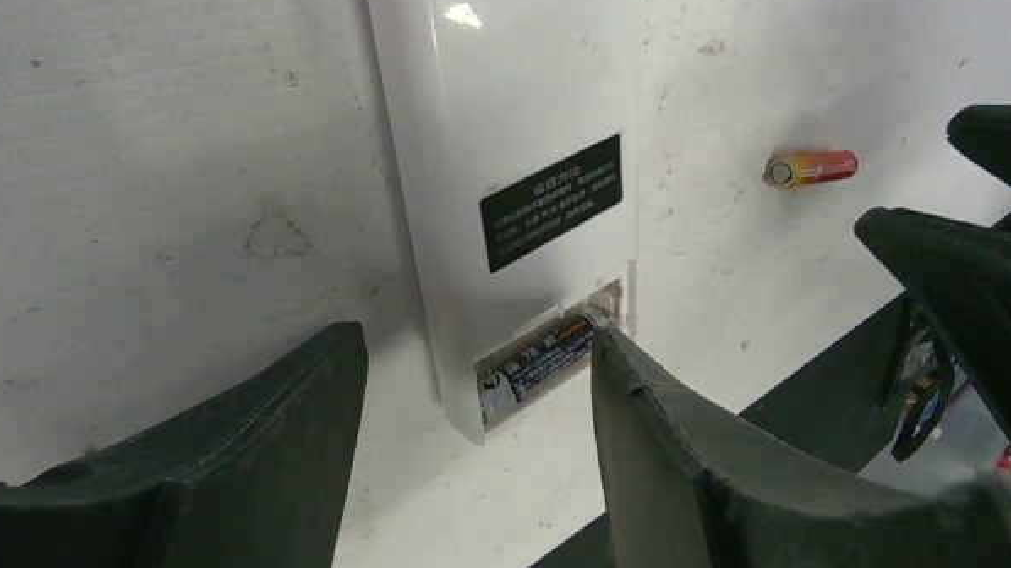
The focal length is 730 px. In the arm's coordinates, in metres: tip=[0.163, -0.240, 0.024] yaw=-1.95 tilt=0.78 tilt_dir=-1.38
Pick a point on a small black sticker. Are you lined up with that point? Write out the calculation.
Small black sticker: at (531, 212)
Where the gripper would land if it went straight down: (469, 333)
Gap right in the picture: about 0.014 m
Gap up in the picture: about 0.024 m
Picture right, in the arm's axes = (cos(yaw), sin(yaw)) = (cos(-1.95), sin(-1.95)) = (-0.370, -0.929)
Picture up, in the arm's axes = (-sin(yaw), cos(yaw)) = (0.929, -0.370)
Move = gap right * picture right + gap up * picture up = 0.014 * (-0.370, -0.929) + 0.024 * (0.929, -0.370) = (0.017, -0.022) m
Target = tip + move = (0.163, -0.240) + (0.017, -0.022) = (0.180, -0.262) m
Distance to move = sqrt(0.017^2 + (-0.022)^2) = 0.028 m
Lined up (within 0.02 m)? 0.028 >= 0.02, so no
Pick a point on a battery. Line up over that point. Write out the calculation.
Battery: at (795, 169)
Where the gripper would land if it went straight down: (469, 333)
Gap right in the picture: about 0.135 m
Gap up in the picture: about 0.000 m
Picture right, in the arm's axes = (cos(yaw), sin(yaw)) = (cos(-1.95), sin(-1.95)) = (-0.370, -0.929)
Picture up, in the arm's axes = (-sin(yaw), cos(yaw)) = (0.929, -0.370)
Move = gap right * picture right + gap up * picture up = 0.135 * (-0.370, -0.929) + 0.000 * (0.929, -0.370) = (-0.050, -0.125) m
Target = tip + move = (0.163, -0.240) + (-0.050, -0.125) = (0.113, -0.365) m
Distance to move = sqrt((-0.050)^2 + (-0.125)^2) = 0.135 m
Lined up before moving (within 0.02 m)? 0.135 >= 0.02, so no
